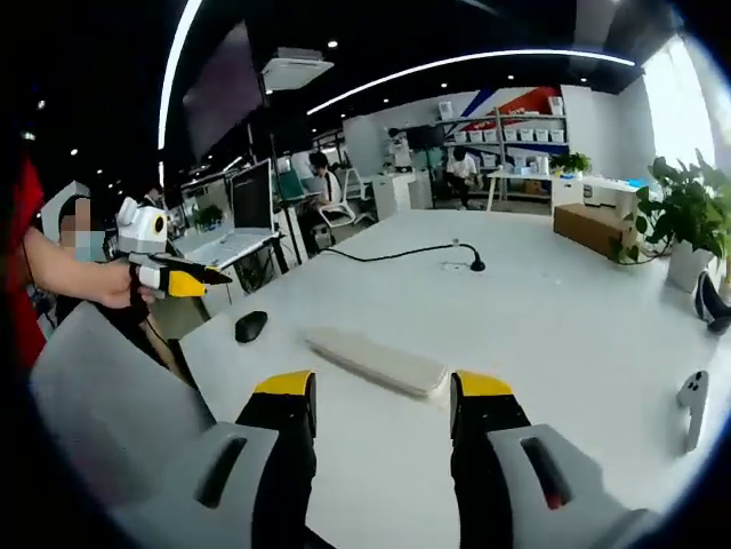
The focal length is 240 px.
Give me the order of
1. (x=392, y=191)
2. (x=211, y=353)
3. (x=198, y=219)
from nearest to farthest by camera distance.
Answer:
(x=211, y=353) < (x=198, y=219) < (x=392, y=191)

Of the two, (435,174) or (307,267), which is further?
(435,174)

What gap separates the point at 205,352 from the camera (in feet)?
1.39

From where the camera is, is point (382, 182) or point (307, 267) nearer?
point (307, 267)

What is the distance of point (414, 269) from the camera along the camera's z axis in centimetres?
64.2

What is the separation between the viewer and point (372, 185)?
151.87 inches

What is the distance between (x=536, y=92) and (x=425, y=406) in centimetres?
595.1

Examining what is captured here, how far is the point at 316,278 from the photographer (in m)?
0.69

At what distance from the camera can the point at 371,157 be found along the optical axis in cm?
551.8

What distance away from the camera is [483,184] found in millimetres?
4553

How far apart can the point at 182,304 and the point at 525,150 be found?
6.63 meters

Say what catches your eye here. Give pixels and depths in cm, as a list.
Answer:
- black mouse (250,327): 45.1 cm
- white table (571,343): 29.2 cm
- closed white case (376,358): 36.6 cm

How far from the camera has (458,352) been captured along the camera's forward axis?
35.1 cm

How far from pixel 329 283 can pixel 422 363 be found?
0.39m

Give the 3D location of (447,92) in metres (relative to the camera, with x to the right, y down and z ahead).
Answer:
(1.688, -4.221, 4.541)

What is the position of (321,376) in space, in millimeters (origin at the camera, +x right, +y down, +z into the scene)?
(-89, 176, 352)

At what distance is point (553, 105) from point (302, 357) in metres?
5.75

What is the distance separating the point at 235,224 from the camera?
0.90m
